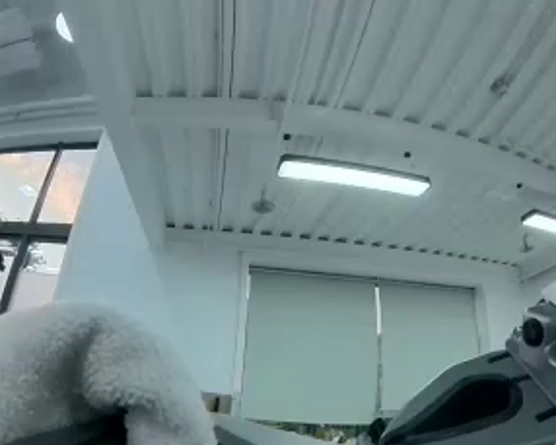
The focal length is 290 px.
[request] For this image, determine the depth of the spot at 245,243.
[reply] roughly 399.3 centimetres
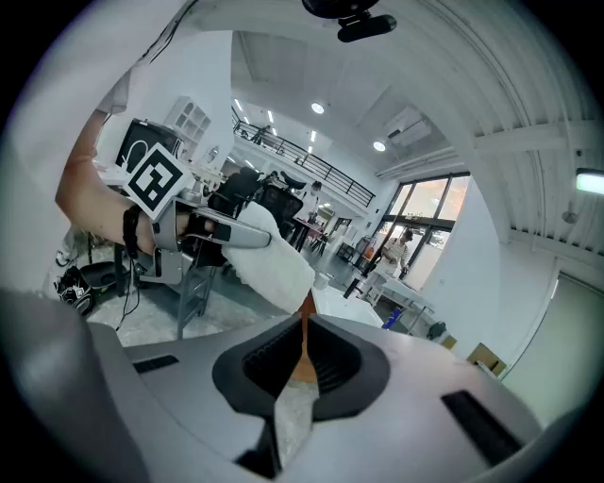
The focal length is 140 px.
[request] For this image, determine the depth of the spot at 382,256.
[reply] roughly 284.4 centimetres
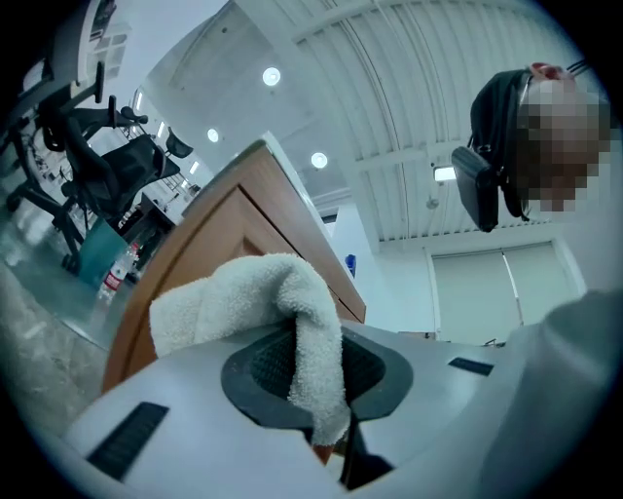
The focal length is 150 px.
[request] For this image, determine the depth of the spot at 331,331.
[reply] roughly 7.7 centimetres
